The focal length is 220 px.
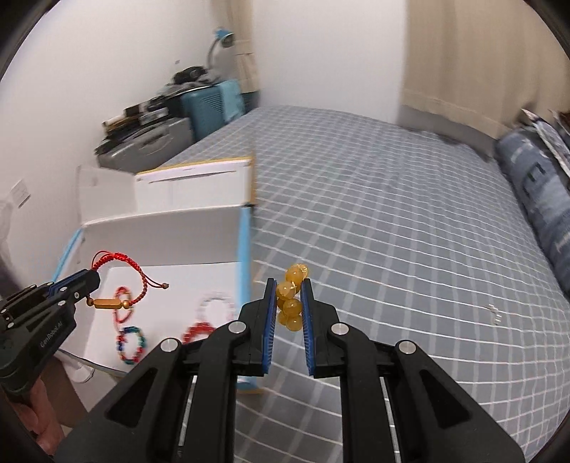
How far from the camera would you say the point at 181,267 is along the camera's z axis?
0.37 meters

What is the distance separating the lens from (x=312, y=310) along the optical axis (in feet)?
0.29

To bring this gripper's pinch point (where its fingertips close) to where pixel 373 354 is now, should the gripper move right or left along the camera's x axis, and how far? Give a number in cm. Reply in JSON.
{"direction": "right", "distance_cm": 2.5}

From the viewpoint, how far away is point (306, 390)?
22.4cm

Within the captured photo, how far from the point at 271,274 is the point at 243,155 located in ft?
1.83

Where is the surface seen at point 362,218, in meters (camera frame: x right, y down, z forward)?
(0.163, -0.032, 0.486)

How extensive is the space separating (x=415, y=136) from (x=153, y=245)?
111.1 cm

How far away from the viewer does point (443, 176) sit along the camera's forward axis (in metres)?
0.67

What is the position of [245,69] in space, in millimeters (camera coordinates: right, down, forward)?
(-257, -911, 966)

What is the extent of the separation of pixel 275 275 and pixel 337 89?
107.7cm

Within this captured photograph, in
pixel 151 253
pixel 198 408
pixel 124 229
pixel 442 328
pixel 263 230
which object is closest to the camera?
pixel 198 408

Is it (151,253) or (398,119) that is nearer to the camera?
(151,253)

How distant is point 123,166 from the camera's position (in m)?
0.64

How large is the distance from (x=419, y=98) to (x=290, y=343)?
1.06 metres

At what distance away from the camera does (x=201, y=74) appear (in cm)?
87.6

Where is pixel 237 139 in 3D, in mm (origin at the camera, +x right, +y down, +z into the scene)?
(-237, -403, 882)

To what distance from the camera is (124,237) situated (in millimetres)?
309

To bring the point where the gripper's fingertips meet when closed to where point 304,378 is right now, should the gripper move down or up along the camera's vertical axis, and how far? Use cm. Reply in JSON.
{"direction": "down", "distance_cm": 15.2}

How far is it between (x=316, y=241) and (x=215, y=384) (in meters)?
0.38

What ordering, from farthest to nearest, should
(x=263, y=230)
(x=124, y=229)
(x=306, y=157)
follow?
(x=306, y=157)
(x=263, y=230)
(x=124, y=229)

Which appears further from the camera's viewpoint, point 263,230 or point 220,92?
point 220,92

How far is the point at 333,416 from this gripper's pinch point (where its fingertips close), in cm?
20.4

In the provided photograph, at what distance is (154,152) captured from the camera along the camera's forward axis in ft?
2.48

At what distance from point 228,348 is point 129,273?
415 mm

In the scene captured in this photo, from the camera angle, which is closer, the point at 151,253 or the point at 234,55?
the point at 151,253

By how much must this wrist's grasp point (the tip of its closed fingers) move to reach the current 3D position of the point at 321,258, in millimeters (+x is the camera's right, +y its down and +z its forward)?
(53, 11, 260)

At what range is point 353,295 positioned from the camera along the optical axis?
32.8 centimetres
